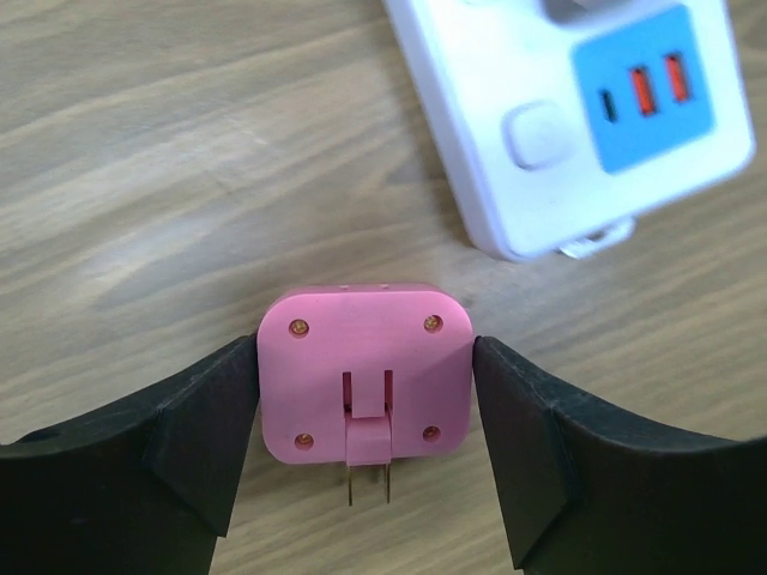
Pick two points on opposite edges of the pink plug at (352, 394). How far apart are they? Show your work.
Actual size: about 6.2 cm
Endpoints: (261, 398), (470, 389)
Size in the image = sqrt((470 - 261)^2 + (398 - 389)^2) = 209 px
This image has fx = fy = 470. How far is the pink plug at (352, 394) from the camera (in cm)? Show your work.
Depth = focal length * actual size / size in the image = 470 * 6.2 / 209 = 13.9 cm
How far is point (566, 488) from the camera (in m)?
0.077
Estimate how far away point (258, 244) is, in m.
0.146
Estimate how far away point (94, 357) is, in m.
0.146
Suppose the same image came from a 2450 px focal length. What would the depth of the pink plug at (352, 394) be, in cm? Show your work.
Depth = focal length * actual size / size in the image = 2450 * 6.2 / 209 = 72.7 cm
